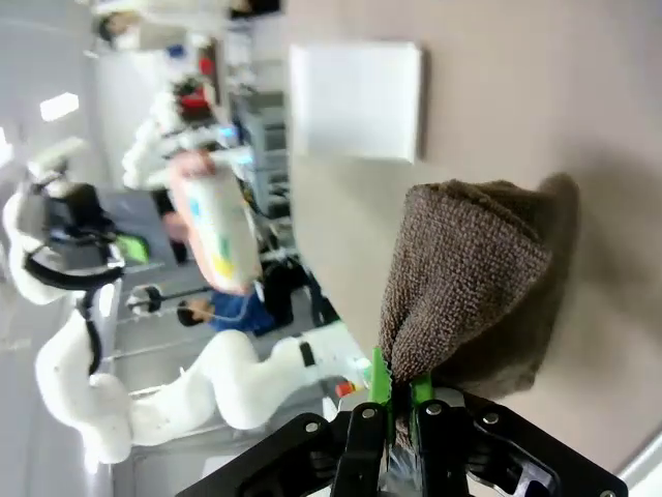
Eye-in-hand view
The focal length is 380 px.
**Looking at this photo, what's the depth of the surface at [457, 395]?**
4.3 in

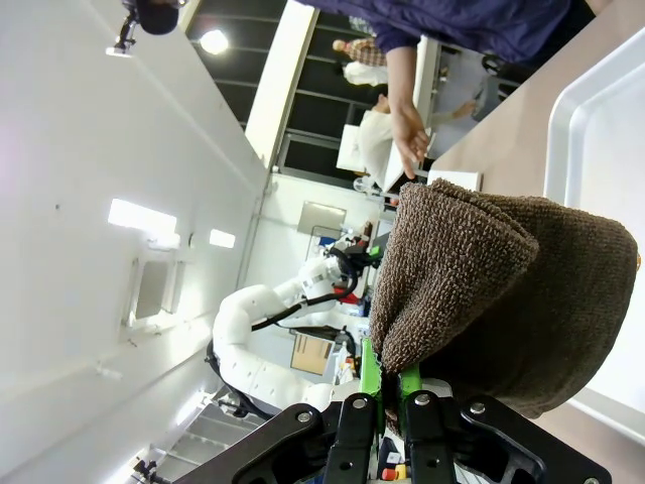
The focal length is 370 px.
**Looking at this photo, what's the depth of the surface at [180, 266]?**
137.6 in

